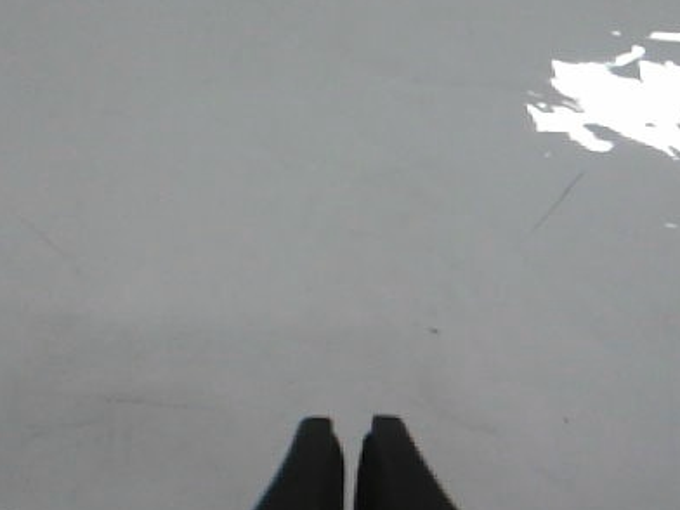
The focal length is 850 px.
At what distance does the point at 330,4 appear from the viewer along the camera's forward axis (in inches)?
7.71

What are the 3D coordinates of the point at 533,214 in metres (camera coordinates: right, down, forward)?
(0.041, -0.009, 0.180)

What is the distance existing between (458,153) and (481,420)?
0.057 meters

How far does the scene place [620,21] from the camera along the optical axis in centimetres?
18.9

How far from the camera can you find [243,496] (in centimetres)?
17.2

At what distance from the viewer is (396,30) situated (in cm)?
19.3

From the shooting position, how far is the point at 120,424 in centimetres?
17.7

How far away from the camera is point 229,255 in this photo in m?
0.185

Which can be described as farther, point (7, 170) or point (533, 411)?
point (7, 170)

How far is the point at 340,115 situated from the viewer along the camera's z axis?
189 millimetres

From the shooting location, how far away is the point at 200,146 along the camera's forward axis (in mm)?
191

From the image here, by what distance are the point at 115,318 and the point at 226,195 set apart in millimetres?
35

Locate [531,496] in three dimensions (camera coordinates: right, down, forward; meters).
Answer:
(0.037, 0.047, 0.167)

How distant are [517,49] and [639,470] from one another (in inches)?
3.64

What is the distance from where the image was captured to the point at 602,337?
17.3cm

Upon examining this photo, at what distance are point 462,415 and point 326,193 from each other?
0.055 metres

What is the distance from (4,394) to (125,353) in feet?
0.085

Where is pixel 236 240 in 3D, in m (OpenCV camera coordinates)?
(-0.022, -0.003, 0.186)
